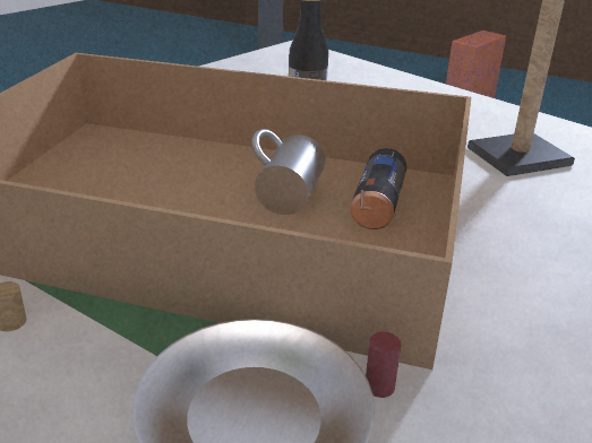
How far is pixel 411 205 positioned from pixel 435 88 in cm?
46.1

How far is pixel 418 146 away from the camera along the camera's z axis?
0.930 m

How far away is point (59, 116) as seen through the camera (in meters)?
0.982

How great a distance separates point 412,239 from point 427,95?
216 millimetres

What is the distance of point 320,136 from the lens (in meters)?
0.962

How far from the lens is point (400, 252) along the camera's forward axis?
56.2 cm

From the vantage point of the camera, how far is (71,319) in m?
0.654

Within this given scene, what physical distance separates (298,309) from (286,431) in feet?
0.390

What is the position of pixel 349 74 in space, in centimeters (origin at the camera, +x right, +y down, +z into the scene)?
(10.6, -29.5, 130.8)

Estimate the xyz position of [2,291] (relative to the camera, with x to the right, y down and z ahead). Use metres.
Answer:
(-0.284, 0.067, 0.626)

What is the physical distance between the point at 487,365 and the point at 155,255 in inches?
12.95

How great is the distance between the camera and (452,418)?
22.33 inches

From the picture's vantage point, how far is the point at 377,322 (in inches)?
23.78

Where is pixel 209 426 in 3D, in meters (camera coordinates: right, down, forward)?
(-0.071, 0.168, 0.543)

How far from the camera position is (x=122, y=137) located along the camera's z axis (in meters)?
1.018

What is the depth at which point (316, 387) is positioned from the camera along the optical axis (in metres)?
0.582
